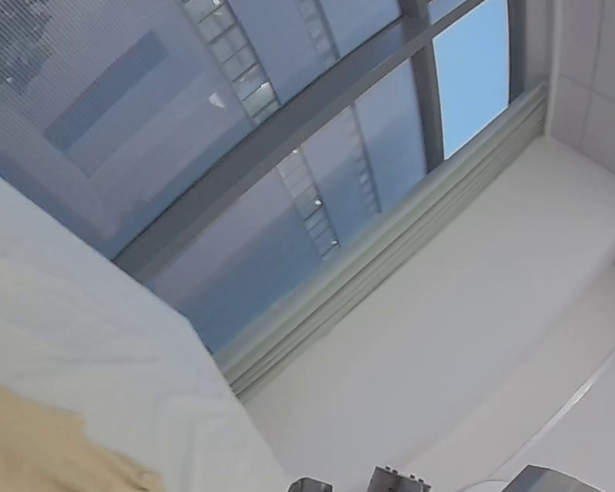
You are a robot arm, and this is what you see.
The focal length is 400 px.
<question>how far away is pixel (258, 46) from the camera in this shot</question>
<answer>Approximately 1.417m.</answer>
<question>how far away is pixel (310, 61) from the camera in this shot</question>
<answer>Approximately 1.603m.</answer>
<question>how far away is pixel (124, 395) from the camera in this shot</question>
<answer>Approximately 0.576m.</answer>
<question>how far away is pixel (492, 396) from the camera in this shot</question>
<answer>Approximately 2.452m.</answer>
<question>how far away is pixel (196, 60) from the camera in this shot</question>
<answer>Approximately 1.291m.</answer>
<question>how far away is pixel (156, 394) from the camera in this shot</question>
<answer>Approximately 0.708m.</answer>
